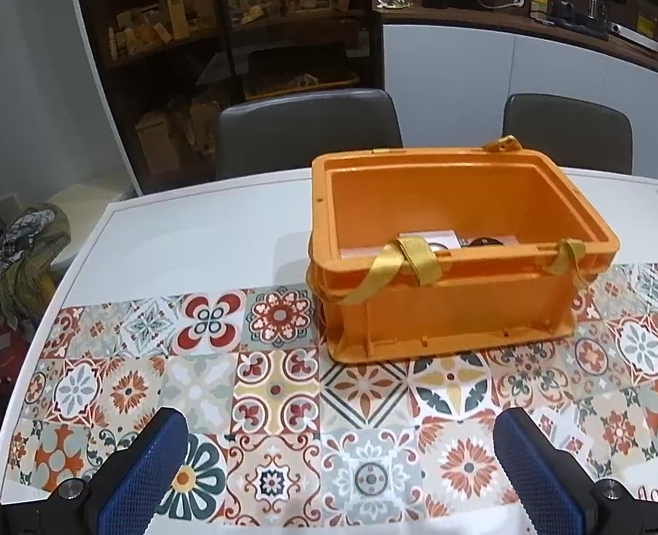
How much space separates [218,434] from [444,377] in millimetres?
238

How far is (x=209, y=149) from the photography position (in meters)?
1.216

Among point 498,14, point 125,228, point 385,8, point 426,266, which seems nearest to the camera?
point 426,266

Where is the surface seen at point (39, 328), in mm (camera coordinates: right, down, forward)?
(-466, 82, 459)

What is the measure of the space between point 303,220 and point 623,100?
1.259 meters

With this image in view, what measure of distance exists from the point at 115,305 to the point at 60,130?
4.460 ft

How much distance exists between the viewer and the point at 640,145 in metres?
1.035

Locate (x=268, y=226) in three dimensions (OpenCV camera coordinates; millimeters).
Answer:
(-94, -65, 572)

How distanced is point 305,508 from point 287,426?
0.279 feet

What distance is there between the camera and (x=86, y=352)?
425 mm

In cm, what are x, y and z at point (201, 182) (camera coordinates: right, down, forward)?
(-45.7, -31.4, 126.9)

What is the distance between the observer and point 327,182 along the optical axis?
40.2 centimetres

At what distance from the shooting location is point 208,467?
0.310 metres

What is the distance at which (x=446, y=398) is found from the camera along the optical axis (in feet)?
1.122

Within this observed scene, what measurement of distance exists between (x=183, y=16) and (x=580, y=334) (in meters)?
1.229

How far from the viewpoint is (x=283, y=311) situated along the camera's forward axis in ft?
1.461

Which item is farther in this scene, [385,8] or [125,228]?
[385,8]

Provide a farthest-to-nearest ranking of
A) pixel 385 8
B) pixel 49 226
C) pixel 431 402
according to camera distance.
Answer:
pixel 49 226, pixel 385 8, pixel 431 402

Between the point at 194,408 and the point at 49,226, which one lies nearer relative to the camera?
the point at 194,408

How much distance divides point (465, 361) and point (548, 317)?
0.361 feet

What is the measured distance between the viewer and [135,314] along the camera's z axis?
0.467 metres

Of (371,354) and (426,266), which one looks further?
(371,354)

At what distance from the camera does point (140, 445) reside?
8.3 cm
